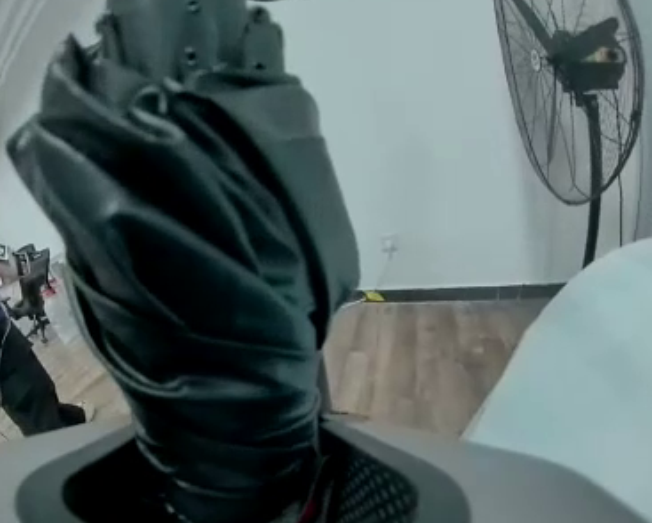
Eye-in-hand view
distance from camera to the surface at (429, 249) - 1.48 m
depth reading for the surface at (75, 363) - 1.57 m
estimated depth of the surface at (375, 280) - 1.64 m
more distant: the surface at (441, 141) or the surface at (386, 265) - the surface at (386, 265)
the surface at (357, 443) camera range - 0.08 m
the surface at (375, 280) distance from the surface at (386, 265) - 0.11 m
